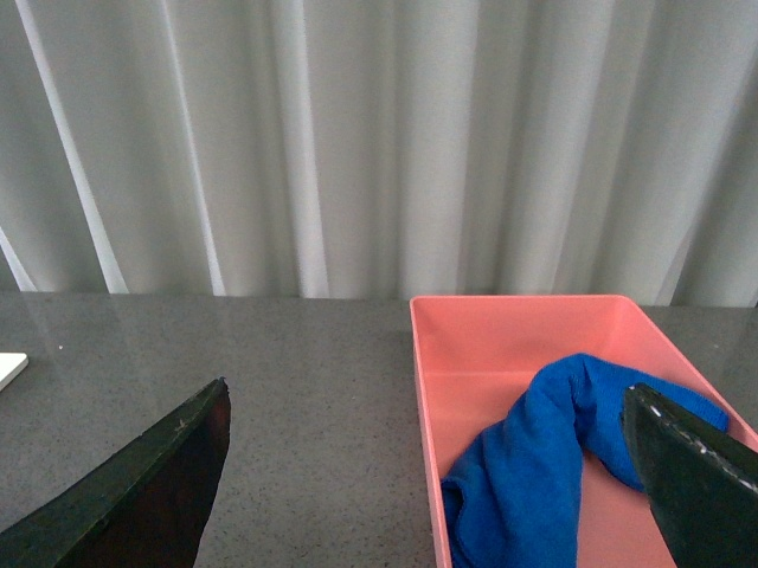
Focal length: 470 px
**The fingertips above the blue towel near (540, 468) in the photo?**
yes

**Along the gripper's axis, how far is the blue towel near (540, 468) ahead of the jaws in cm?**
16.2 cm

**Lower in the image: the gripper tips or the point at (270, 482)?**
the point at (270, 482)

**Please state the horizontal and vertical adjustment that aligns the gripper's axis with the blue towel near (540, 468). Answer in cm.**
right: 11.3 cm and down: 22.3 cm

